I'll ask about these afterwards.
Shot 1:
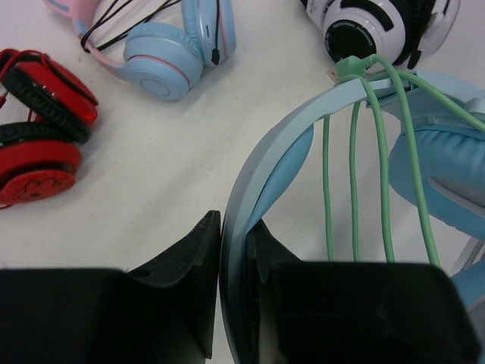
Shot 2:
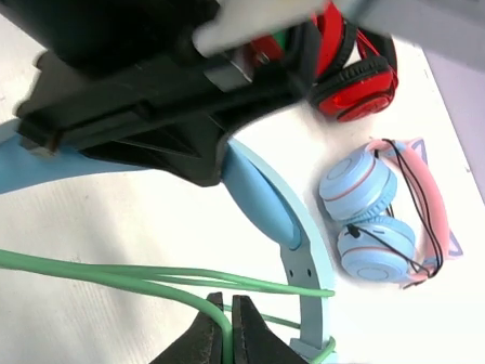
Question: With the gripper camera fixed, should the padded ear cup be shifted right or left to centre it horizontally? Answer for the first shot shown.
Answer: right

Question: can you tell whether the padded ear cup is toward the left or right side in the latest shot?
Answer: right

